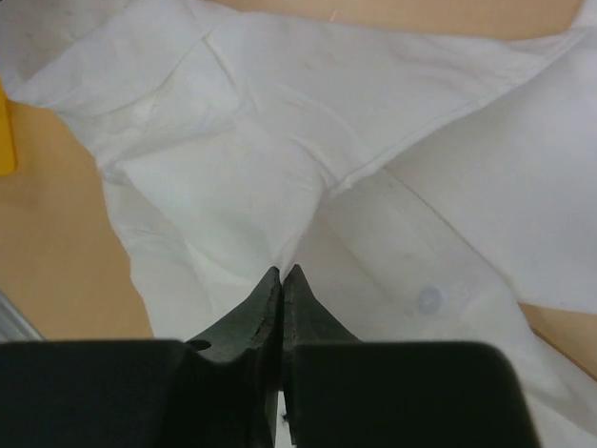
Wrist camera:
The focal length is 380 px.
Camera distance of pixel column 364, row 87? 175 mm
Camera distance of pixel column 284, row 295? 109 mm
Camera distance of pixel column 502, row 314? 184 mm
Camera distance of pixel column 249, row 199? 180 mm
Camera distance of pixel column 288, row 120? 180 mm
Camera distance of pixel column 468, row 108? 160 mm
